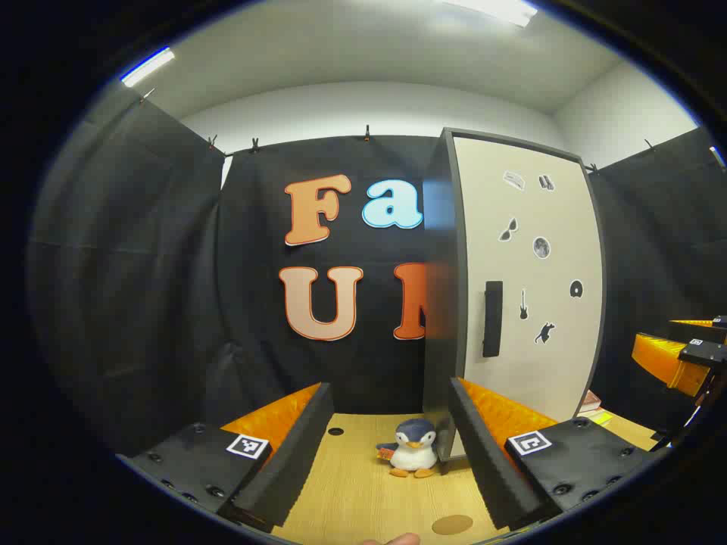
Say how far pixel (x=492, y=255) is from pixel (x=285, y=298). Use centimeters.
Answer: The distance is about 80.1 centimeters.
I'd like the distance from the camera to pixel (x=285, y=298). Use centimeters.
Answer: Roughly 94.8 centimeters from the viewpoint.
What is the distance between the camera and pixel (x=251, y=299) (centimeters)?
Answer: I'd say 94.0 centimeters.
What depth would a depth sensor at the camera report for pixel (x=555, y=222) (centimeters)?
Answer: Looks like 37.9 centimeters.
